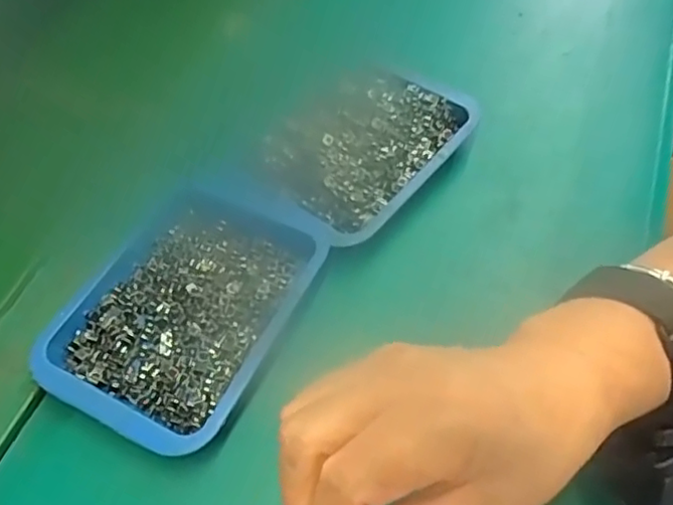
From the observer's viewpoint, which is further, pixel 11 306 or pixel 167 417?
pixel 11 306

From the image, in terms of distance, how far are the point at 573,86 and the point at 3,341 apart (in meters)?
0.43

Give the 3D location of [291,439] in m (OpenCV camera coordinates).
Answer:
(-0.014, 0.058, 0.195)

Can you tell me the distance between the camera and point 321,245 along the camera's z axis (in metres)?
0.37

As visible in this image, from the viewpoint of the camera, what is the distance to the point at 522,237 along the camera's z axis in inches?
15.65

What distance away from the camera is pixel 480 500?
202 millimetres

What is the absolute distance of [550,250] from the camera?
1.290 feet

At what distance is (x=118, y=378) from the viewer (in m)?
0.34

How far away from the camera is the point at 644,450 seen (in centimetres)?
25.9

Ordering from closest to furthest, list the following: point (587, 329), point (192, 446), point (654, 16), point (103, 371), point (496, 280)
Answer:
point (587, 329)
point (192, 446)
point (103, 371)
point (496, 280)
point (654, 16)

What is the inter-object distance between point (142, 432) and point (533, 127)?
13.13 inches

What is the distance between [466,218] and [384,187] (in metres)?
0.06

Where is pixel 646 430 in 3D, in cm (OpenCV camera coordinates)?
(12.6, 7.2, 25.9)

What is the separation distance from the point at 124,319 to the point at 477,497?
234 millimetres

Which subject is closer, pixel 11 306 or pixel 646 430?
pixel 646 430

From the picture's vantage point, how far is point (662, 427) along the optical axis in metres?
0.26

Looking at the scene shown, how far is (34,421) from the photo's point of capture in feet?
1.09

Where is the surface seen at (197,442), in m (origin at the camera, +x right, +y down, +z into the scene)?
(-0.069, 0.094, 0.308)

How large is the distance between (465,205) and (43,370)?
269 mm

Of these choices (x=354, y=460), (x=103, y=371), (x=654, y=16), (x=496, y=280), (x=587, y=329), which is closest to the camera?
(x=354, y=460)

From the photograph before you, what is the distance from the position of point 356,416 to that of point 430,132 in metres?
0.26

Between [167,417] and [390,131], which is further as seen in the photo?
[390,131]

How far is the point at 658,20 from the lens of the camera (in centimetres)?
50.8
